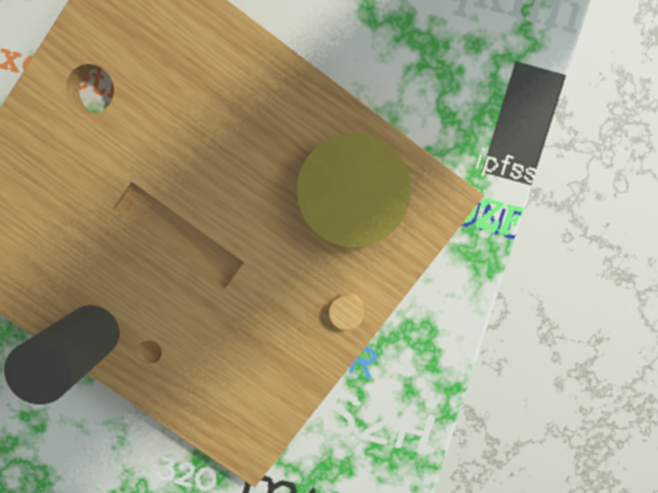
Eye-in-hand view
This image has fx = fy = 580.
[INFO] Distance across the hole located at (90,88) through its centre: 22 mm
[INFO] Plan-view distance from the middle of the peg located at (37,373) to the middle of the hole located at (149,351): 29 mm
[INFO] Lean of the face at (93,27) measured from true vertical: 90°
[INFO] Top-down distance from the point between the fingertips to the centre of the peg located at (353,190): 53 mm
